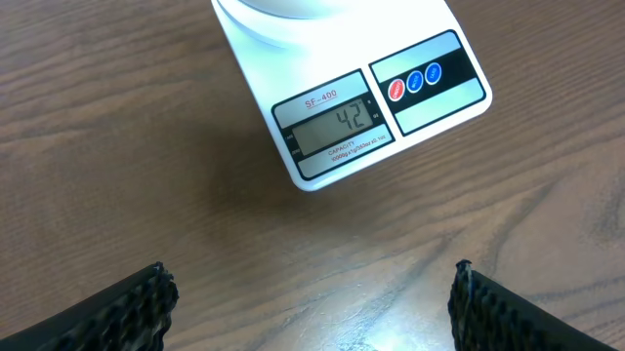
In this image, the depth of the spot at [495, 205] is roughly 21.8cm.
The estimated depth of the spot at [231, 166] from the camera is 22.4cm.
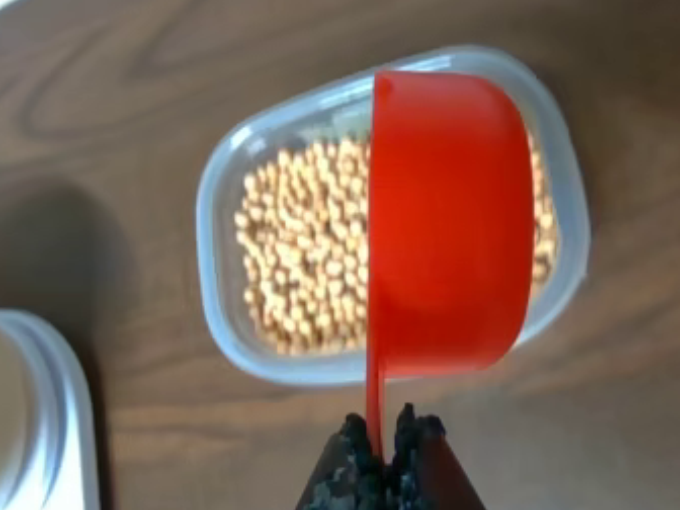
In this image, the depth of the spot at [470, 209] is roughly 9.7cm.
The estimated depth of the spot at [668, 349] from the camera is 26.7cm.
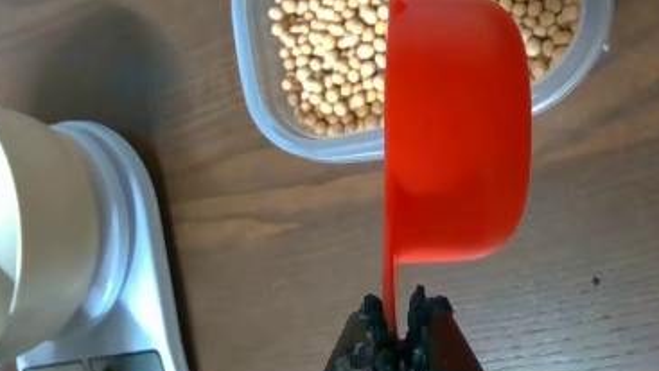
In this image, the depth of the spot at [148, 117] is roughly 40.7cm.
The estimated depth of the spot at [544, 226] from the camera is 27.0cm.
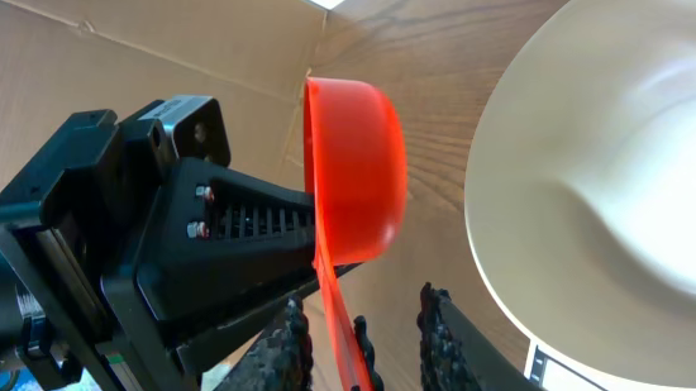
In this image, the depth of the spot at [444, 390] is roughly 6.4cm.
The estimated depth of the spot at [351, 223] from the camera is 12.0cm.
